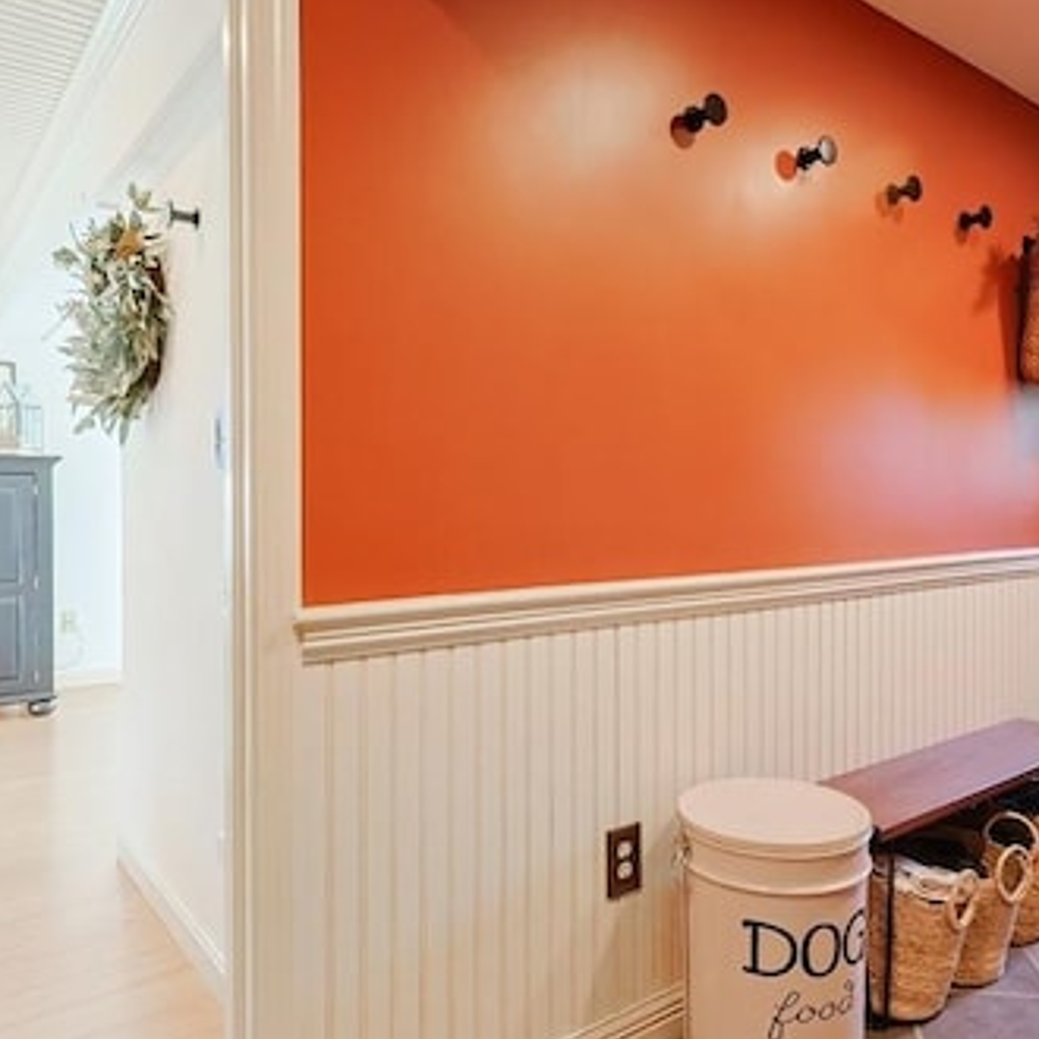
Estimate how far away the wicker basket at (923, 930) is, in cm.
184.8
